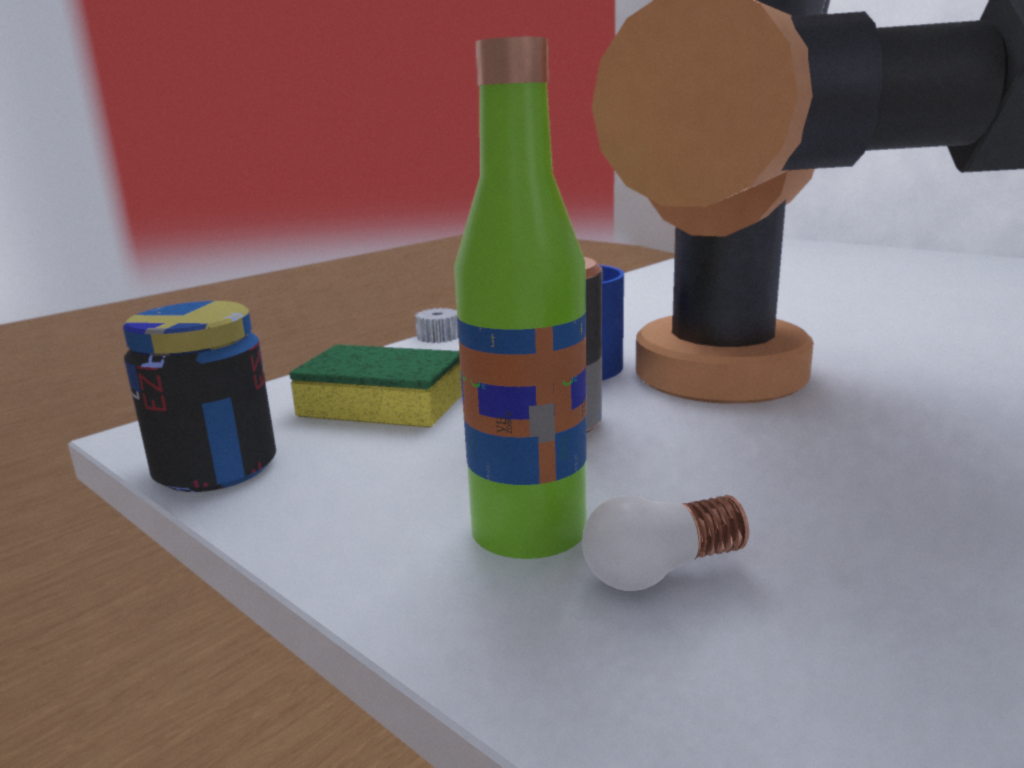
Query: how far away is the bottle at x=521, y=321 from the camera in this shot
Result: I'd say 32.4 cm.
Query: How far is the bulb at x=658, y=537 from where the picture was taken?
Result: Approximately 31.9 cm.
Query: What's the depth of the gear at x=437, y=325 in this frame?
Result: About 70.3 cm from the camera.
